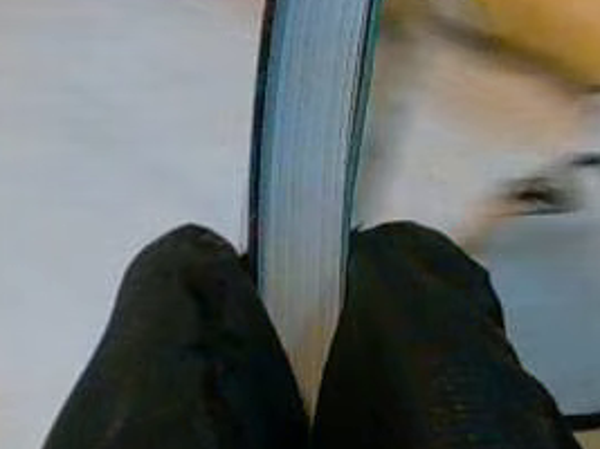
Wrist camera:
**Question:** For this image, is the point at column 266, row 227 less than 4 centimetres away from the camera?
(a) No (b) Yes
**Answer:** (a)

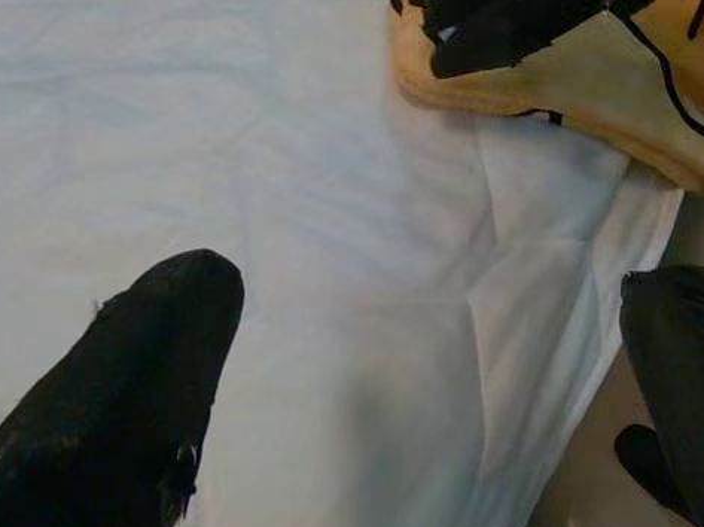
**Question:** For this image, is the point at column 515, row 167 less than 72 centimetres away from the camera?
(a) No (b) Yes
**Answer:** (b)

